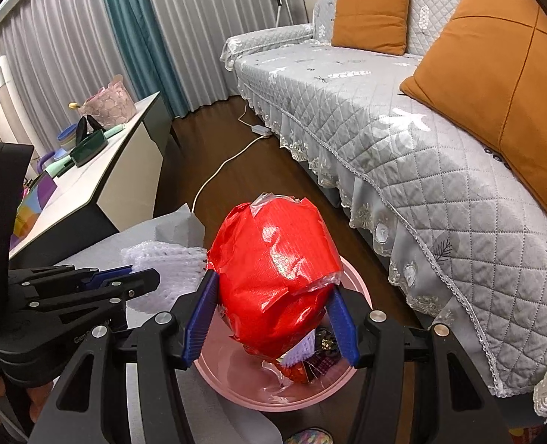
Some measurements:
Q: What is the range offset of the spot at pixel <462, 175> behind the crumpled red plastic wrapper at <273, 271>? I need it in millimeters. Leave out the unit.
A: 102
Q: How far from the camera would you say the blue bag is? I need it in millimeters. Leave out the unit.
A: not in the image
